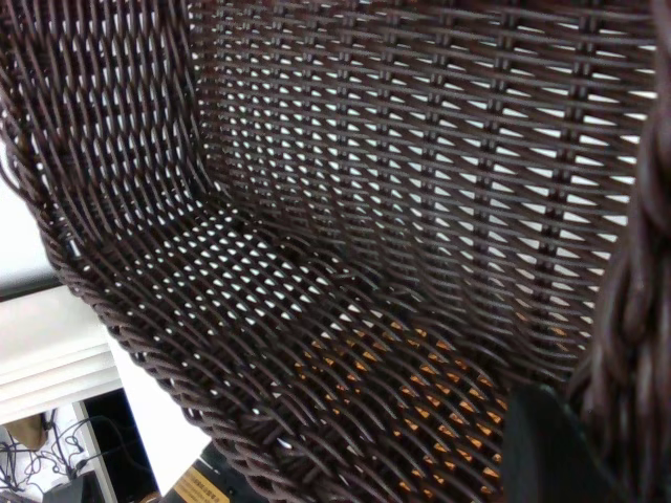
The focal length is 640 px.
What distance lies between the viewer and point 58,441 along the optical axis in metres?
1.52
